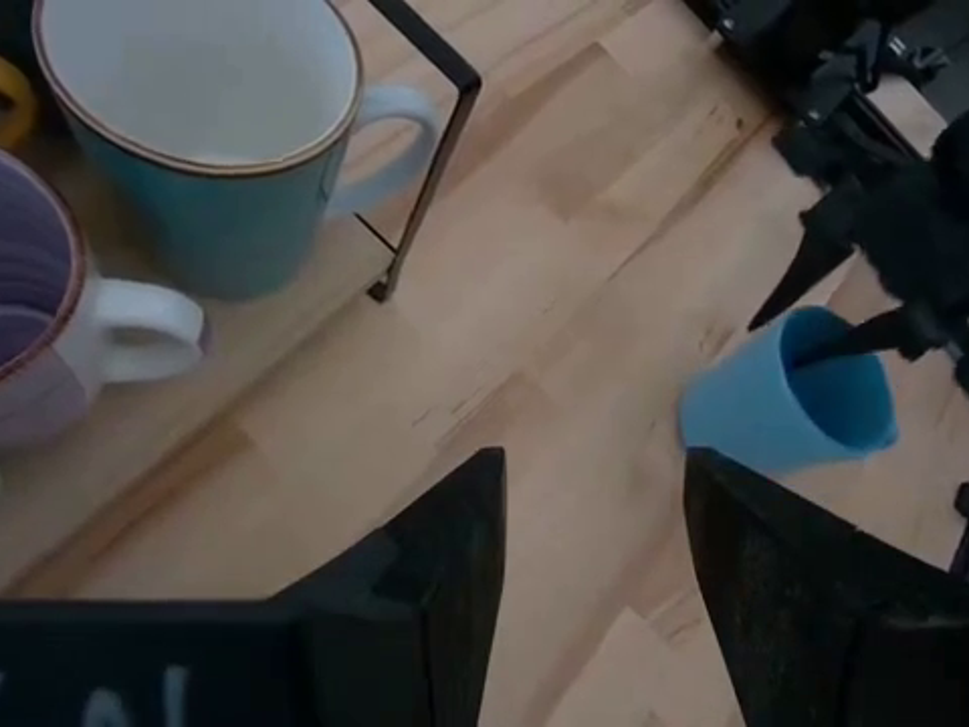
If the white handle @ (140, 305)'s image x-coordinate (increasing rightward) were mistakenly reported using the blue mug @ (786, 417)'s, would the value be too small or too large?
Too large
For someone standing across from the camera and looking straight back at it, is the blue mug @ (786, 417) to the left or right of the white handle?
Left
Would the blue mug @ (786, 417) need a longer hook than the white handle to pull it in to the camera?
Yes
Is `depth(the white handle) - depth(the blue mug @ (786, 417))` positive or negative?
Negative
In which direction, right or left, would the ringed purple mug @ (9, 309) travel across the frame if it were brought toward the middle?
Right
